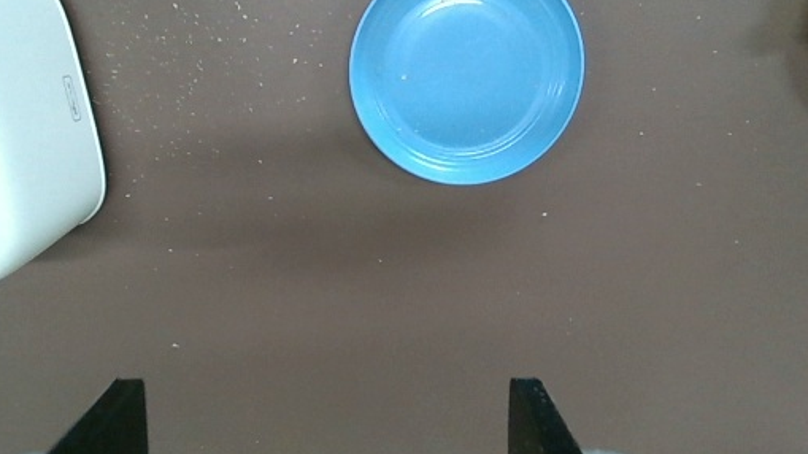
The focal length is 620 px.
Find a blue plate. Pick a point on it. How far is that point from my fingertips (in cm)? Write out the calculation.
Where the fingertips would meet: pixel (330, 391), depth ~ 16.4 cm
Blue plate: pixel (467, 64), depth ~ 53.3 cm
Ahead = object depth - fingertip depth = 53.3 - 16.4 = 36.9 cm
Right of the fingertips ~ 9.6 cm
Down from the fingertips ~ -14.4 cm
Total distance = sqrt(ahead**2 + right**2 + down**2) = sqrt(36.9**2 + 9.6**2 + (-14.4)**2) = 40.8 cm
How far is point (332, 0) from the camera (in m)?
0.525
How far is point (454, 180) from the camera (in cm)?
54.1
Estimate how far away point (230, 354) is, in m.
0.607
